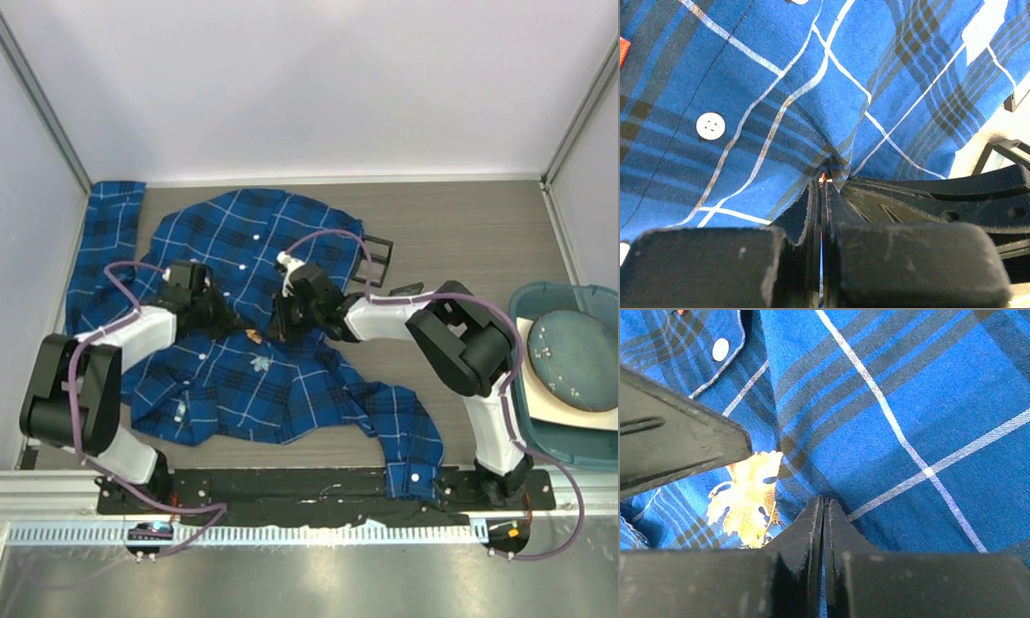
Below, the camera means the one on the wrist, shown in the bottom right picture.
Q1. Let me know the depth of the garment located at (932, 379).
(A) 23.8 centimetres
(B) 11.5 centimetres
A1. B

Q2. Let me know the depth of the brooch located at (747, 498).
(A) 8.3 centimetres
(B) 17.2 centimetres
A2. B

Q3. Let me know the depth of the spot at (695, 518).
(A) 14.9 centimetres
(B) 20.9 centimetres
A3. B

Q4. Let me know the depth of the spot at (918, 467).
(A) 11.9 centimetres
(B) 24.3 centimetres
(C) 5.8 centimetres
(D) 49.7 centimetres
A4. A

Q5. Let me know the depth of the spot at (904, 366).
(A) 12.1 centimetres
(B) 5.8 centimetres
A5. A

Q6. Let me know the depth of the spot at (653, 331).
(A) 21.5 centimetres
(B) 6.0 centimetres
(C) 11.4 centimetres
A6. A

